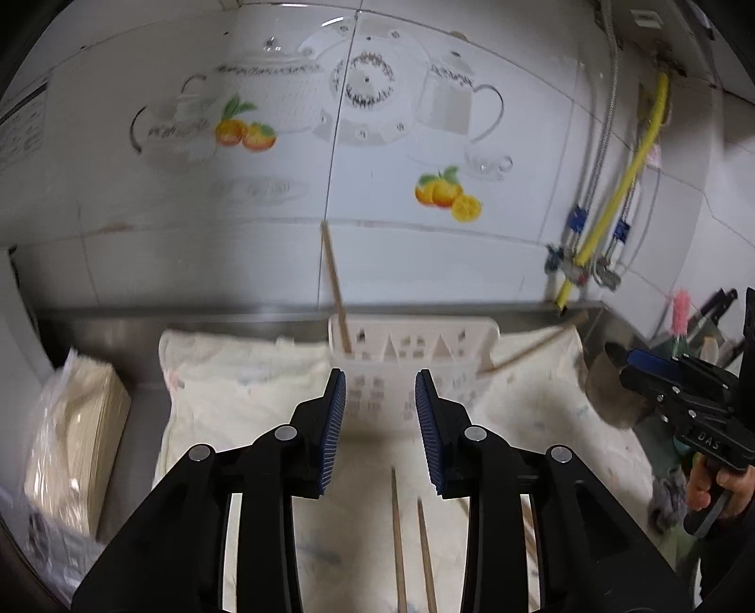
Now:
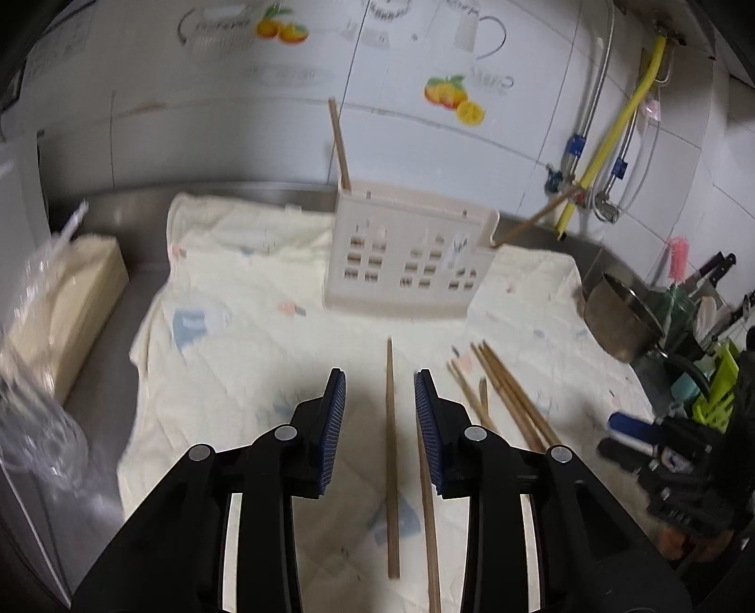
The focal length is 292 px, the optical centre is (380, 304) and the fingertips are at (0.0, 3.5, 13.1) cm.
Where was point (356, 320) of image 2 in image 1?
[362, 448]
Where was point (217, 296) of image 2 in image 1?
[222, 431]
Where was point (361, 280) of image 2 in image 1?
[363, 411]
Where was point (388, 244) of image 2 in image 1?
[387, 378]
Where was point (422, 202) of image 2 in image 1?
[418, 331]
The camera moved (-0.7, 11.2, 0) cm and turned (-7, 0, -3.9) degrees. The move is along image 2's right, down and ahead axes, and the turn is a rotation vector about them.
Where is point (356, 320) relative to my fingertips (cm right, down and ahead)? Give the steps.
Match in image 1: (362, 448)
Lens distortion: too large to triangulate
Estimated depth ≈ 33.5 cm
Right of the camera = (x − centre x) × depth / focal length = (356 − 380) × 33.5 / 292 = -2.8 cm
Down from the camera = (y − centre y) × depth / focal length = (320 − 304) × 33.5 / 292 = 1.8 cm
Offset = (right, down, depth) − fingertips = (-2.8, 1.8, 33.5) − (0.0, 3.5, 13.1) = (-2.8, -1.7, 20.4) cm
Would the fingertips close on that exact spot? no
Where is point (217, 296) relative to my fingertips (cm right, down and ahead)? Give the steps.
Match in image 1: (222, 431)
Lens distortion: too large to triangulate
Estimated depth ≈ 29.6 cm
Right of the camera ≈ -18.6 cm
Down from the camera ≈ -0.9 cm
Offset = (right, down, depth) − fingertips = (-18.6, -0.9, 29.6) − (0.0, 3.5, 13.1) = (-18.6, -4.4, 16.5) cm
Would the fingertips close on that exact spot? no
